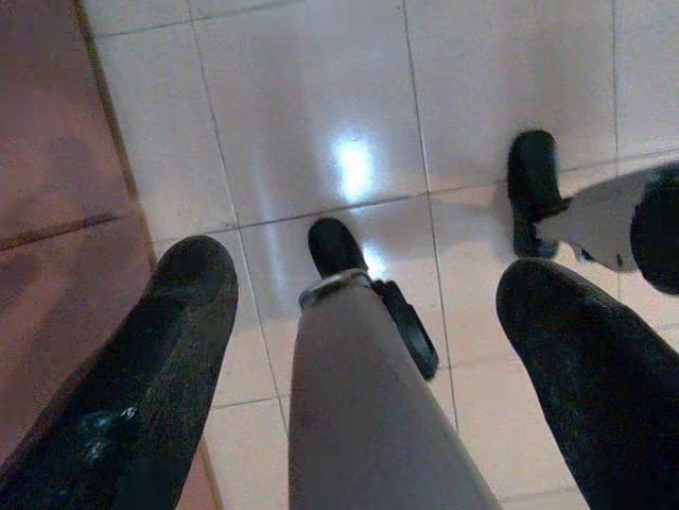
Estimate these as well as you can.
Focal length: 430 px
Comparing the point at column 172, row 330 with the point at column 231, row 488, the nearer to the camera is the point at column 172, row 330.
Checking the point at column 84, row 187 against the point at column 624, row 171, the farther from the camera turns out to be the point at column 624, row 171.
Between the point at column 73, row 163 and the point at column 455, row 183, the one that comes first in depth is the point at column 73, row 163.
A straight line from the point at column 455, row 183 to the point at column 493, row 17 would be twenty-three centimetres long.
